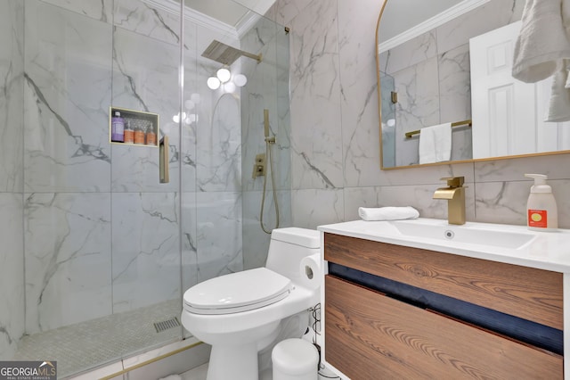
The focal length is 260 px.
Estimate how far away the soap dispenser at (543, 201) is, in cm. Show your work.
Edge pixels: (539, 173), (542, 229)
Physical size ≈ 16.8 cm
Size in pixels = √((542 − 539)² + (229 − 173)²) = 56 px
Distance = focal length × physical size / size in pixels = 260 × 16.8 / 56 = 78.0 cm
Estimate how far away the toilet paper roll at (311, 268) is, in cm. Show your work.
Edge pixels: (310, 254), (314, 289)
Physical size ≈ 16.0 cm
Size in pixels = √((314 − 310)² + (289 − 254)²) = 35 px
Distance = focal length × physical size / size in pixels = 260 × 16.0 / 35 = 118.9 cm
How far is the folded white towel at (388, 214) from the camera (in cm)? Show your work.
Edge pixels: (358, 214), (419, 213)
Physical size ≈ 24.9 cm
Size in pixels = √((419 − 358)² + (214 − 213)²) = 61 px
Distance = focal length × physical size / size in pixels = 260 × 24.9 / 61 = 106.1 cm
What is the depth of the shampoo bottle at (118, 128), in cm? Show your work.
Edge pixels: (117, 110), (117, 142)
Physical size ≈ 20.2 cm
Size in pixels = 142 − 110 = 32 px
Distance = focal length × physical size / size in pixels = 260 × 20.2 / 32 = 164.1 cm
